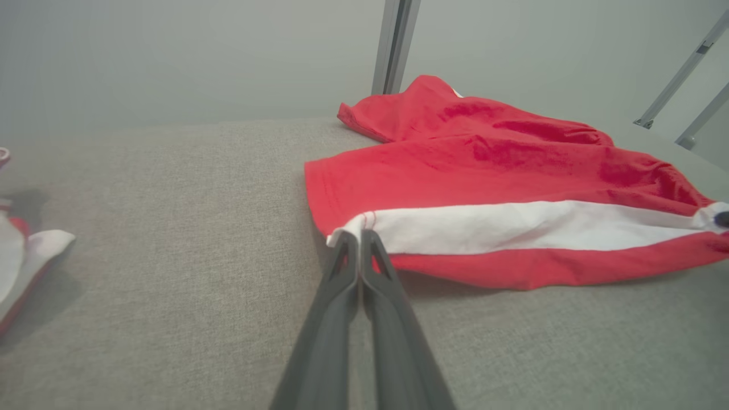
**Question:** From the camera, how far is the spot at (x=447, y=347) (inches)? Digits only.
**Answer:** 5.6

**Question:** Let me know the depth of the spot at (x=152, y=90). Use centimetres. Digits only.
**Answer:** 46.8

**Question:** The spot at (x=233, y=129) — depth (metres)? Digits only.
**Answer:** 0.287

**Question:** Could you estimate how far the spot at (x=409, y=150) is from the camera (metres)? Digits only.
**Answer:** 0.222

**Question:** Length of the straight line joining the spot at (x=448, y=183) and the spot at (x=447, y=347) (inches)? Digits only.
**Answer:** 4.3

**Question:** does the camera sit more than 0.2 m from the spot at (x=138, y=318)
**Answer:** no

